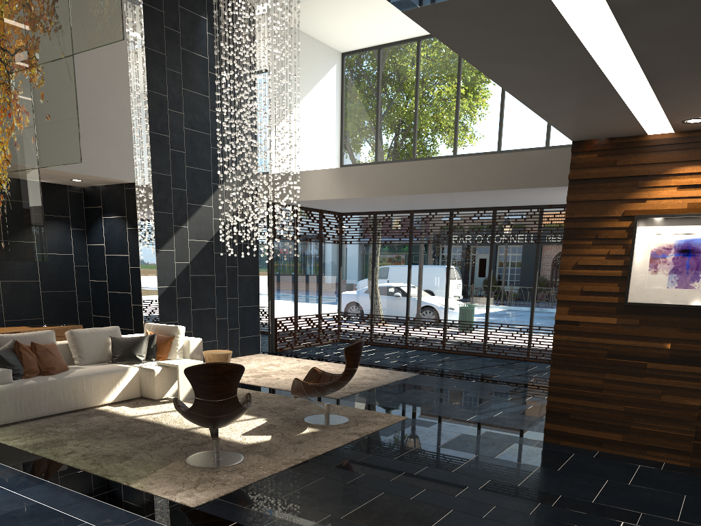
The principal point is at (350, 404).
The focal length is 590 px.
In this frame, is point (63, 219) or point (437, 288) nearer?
point (63, 219)

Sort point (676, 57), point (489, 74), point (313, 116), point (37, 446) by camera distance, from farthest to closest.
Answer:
point (313, 116)
point (37, 446)
point (489, 74)
point (676, 57)

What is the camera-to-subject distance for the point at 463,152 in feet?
36.5

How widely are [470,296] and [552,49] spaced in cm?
855

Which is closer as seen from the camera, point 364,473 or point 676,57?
point 676,57

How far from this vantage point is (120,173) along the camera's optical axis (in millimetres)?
8358

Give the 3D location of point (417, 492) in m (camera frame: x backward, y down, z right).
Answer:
(-4.52, 0.67, 0.52)

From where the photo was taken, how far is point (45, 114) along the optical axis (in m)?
3.54

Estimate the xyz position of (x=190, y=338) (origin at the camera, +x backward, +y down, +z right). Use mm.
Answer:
(-7902, -886, -2140)

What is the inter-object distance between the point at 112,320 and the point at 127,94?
329cm

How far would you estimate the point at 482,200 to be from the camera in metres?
9.92

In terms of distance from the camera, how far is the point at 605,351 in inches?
215

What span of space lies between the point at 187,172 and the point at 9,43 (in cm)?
590

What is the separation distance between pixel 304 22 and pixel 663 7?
980cm

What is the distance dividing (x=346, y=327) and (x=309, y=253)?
1.94 metres

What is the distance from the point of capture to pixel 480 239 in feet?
36.9

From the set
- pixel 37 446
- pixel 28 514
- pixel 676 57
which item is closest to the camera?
pixel 676 57

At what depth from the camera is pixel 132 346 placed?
293 inches

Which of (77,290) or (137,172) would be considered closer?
(137,172)

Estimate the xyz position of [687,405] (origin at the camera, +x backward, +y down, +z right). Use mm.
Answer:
(-5156, 2, 2945)

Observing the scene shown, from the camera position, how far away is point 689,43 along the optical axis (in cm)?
299

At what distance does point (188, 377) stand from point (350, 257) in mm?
8889

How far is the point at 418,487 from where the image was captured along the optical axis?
460 centimetres
